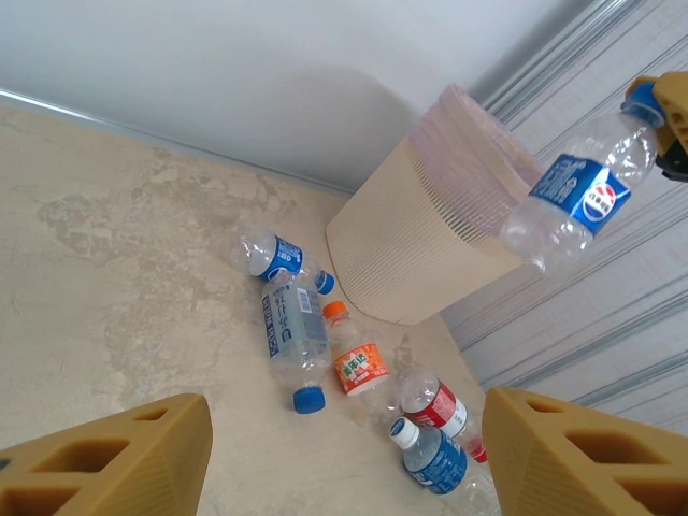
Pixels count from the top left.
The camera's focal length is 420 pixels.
> In this image, which is closer: the point at (596, 261) or the bin at pixel (419, 248)? Reply in plain English.
In the comparison between the point at (596, 261) and the bin at pixel (419, 248), the closer to the camera is the bin at pixel (419, 248).
> camera to the point at (521, 325) distance pls
(Unit: metres) No need to be exact. Reply in plain English.
The scene depth at the point at (521, 325) is 0.80 m.
> Say which is more distant from the camera: the point at (393, 255) or the point at (593, 68). Reply in plain English.
Measured from the camera, the farther of the point at (393, 255) and the point at (593, 68) is the point at (593, 68).
> the depth at the point at (176, 291)? (Unit: metres) No need to be exact. Reply in plain English.
From the lens, the point at (176, 291) is about 0.44 m away.
> Range to the point at (633, 402)? (Unit: metres) No need to be exact. Reply in plain English.
Relative to the camera, the point at (633, 402) sits at a depth of 0.67 m.
> So how far away from us is the point at (446, 263) in this picture? (Unit: metres) No need to be exact. Reply in plain English.
Measured from the camera, the point at (446, 263) is 0.56 m away.
